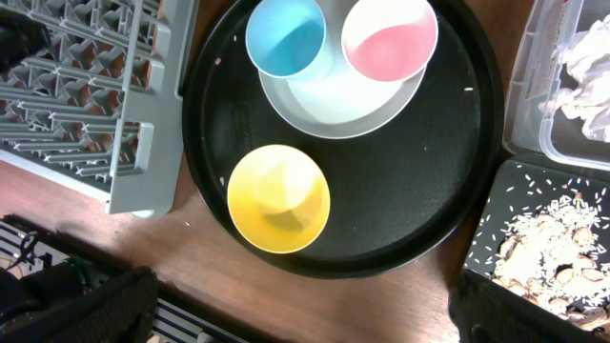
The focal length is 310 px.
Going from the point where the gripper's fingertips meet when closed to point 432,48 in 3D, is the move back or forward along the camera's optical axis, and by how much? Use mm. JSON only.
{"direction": "forward", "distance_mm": 154}

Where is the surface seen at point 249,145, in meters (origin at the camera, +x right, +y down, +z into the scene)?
(-0.068, -0.032, 0.399)

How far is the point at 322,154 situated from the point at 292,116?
0.191 ft

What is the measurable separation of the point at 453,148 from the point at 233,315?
0.359m

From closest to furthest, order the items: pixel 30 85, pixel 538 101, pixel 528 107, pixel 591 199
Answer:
pixel 538 101, pixel 528 107, pixel 591 199, pixel 30 85

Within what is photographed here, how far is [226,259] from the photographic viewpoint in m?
0.426

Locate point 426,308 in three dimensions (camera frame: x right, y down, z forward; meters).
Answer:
(0.144, 0.160, 0.357)

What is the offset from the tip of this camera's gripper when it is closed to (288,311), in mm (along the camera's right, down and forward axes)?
(-18, 151, 312)

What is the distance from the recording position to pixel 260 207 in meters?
0.385

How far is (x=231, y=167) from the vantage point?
409 millimetres

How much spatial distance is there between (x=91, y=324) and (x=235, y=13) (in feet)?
1.270

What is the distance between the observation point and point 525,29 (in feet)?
0.994

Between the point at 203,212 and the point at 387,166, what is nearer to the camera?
the point at 387,166

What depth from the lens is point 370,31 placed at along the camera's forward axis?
316 mm

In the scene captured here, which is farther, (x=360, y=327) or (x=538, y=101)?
(x=360, y=327)

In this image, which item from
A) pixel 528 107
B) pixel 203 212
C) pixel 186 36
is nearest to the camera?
pixel 528 107

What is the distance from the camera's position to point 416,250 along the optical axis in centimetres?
33.9

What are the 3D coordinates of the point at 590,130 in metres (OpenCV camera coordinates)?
(0.265, -0.037, 0.282)

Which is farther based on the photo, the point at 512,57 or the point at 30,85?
the point at 30,85

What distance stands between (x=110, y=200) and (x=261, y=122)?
18.9 centimetres

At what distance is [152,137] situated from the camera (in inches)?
13.91

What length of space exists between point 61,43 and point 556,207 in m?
0.665

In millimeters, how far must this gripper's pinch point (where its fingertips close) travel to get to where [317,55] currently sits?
250

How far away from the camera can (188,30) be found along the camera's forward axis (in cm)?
38.4

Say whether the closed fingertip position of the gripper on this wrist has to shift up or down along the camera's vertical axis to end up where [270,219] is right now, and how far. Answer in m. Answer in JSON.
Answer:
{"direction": "down", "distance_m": 0.026}

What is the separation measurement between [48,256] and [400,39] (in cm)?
60.4

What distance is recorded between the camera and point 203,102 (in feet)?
1.345
